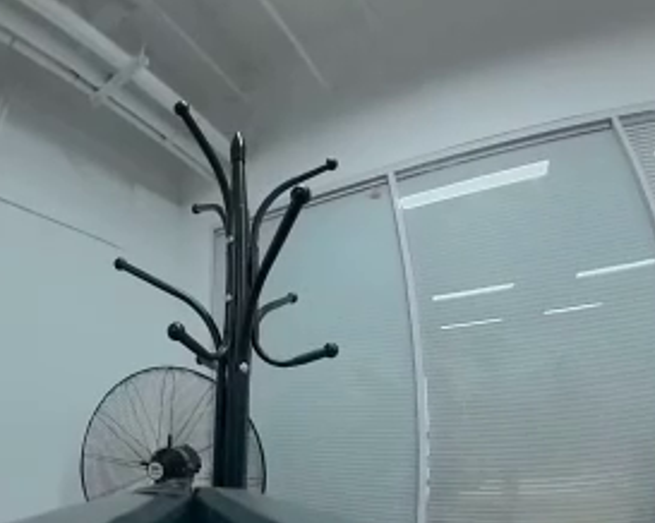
Q: Calculate the distance from the distant stand at (236,334) to point (301,305).
A: 1.3 m
Q: I'd like the distance from the camera to the distant stand at (236,334).
A: 0.5 m
Q: the depth at point (241,327)?
A: 0.5 m
Q: At what distance from the camera does point (130,421) appear?
A: 1.1 m
Q: Point (188,284) is how far from point (433,406)?
A: 1.5 m
Q: Point (137,368) is how far from the camera?
A: 1.7 m
Q: Tell me the distance from the camera to point (188,284).
A: 2.1 m
